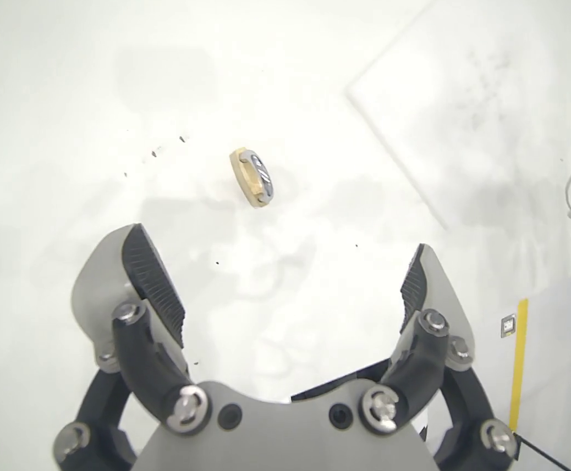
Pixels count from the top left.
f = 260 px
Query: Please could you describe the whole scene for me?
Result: A white, slightly marked surface fills most of the view, with a small tan and silver-grey object lying on it and a few dark specks scattered around. The open grey and black fingers of a gripper reach in from the bottom. On the right there is a yellow strip with a small square black-and-white marker beside it.
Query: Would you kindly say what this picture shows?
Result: A grey and black two-fingered gripper is open over a white surface with a small tan and silver-grey object lying on it.
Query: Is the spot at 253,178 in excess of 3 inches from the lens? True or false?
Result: true
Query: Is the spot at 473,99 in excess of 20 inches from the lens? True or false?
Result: false
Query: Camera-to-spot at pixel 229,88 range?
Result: It's roughly 8 inches from the lens.
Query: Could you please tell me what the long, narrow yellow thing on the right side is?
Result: It looks like a strip of yellow tape.
